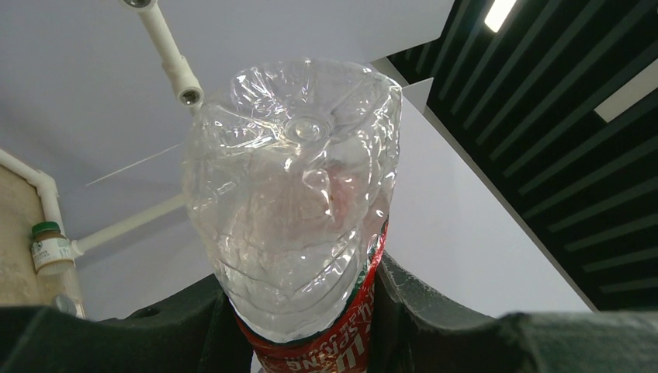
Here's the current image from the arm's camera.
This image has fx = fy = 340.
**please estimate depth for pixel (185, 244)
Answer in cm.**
around 76.9 cm

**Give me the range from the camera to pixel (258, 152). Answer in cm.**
around 8.9 cm

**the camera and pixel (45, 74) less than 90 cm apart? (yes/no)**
yes

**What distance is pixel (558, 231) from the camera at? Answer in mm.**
around 2545 mm

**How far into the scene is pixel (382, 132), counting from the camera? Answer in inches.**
around 3.7 in

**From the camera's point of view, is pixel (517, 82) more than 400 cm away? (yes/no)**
no

